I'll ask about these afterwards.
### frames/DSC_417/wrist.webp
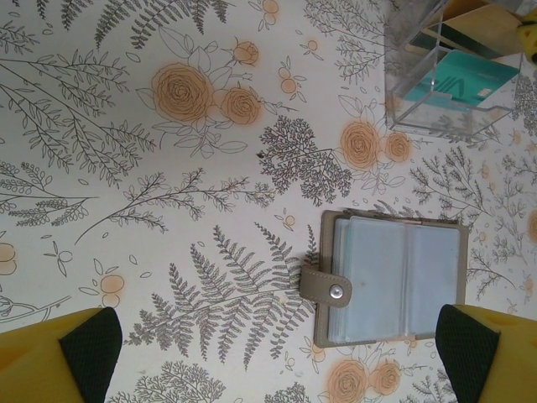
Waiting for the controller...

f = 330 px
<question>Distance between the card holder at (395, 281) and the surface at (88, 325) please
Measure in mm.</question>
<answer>244</answer>
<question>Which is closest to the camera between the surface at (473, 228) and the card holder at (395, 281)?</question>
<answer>card holder at (395, 281)</answer>
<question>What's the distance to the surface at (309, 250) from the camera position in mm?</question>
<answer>251</answer>
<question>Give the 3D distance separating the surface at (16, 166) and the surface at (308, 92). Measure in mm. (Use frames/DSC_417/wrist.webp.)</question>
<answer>198</answer>
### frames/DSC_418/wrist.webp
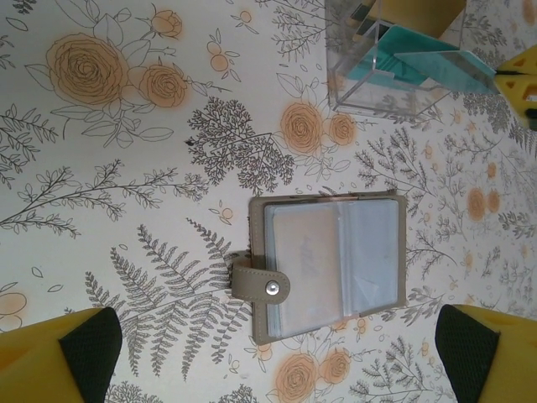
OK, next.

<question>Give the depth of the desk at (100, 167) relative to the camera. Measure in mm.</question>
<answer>184</answer>
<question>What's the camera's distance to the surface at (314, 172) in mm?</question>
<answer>261</answer>
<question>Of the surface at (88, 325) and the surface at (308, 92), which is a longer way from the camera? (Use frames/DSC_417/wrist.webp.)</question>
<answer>surface at (308, 92)</answer>
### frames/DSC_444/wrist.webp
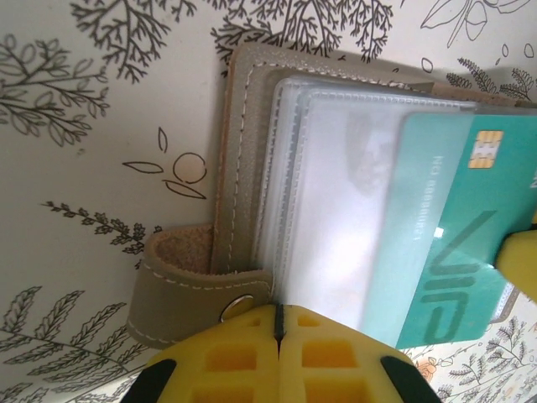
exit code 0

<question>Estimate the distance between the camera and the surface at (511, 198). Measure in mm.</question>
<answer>102</answer>
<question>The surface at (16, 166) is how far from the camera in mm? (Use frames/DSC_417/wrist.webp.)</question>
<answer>180</answer>
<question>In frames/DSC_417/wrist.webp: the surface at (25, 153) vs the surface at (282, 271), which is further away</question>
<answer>surface at (282, 271)</answer>
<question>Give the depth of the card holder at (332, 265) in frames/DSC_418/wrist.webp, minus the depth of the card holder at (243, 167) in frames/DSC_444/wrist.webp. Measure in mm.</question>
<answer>184</answer>
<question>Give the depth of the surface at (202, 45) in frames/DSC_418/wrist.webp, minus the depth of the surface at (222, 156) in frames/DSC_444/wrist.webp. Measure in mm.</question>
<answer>141</answer>
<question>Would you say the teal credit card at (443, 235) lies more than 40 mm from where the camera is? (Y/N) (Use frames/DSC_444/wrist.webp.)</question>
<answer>Y</answer>
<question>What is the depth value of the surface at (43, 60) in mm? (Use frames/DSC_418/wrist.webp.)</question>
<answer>171</answer>
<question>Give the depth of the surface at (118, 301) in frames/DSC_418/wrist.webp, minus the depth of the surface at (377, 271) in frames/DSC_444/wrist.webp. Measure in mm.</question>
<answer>89</answer>
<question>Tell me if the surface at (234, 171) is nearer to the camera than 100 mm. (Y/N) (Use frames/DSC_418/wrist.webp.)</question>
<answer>N</answer>
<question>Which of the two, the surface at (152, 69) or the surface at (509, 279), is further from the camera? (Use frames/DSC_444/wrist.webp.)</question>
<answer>surface at (509, 279)</answer>
